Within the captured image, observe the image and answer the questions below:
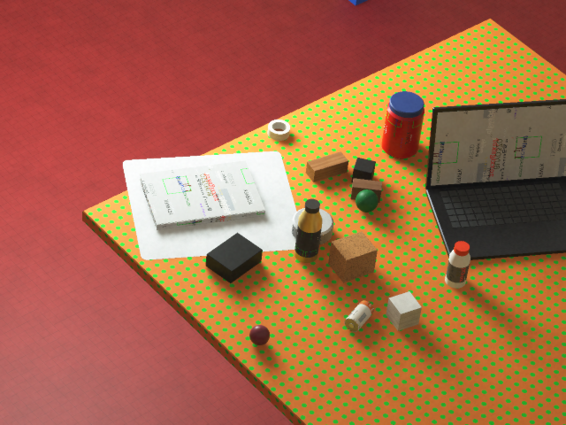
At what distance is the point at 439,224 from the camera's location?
439.4cm

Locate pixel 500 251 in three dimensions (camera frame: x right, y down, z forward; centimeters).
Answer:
(44.6, 8.1, 434.8)

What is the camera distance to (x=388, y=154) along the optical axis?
454.9cm

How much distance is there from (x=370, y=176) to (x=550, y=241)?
1.312 ft

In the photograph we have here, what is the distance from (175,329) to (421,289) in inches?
39.86

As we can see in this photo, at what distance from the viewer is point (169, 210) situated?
435.0cm

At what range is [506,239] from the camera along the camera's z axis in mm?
4377

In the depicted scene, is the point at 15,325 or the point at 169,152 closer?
the point at 15,325

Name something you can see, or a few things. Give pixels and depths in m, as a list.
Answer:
- battery [359, 316]: 4.150 m
- box [352, 257]: 4.225 m

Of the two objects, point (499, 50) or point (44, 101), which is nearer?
point (499, 50)

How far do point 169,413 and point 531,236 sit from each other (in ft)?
3.370

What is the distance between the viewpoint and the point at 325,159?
4.480 m

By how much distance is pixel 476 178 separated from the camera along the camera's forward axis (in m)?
4.481

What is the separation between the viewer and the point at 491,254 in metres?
4.340

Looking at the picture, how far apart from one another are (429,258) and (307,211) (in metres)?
0.294

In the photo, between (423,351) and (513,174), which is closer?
(423,351)

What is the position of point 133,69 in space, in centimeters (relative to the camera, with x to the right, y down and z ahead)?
(-40.9, -39.2, 582.4)

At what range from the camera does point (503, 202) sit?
445.9 cm
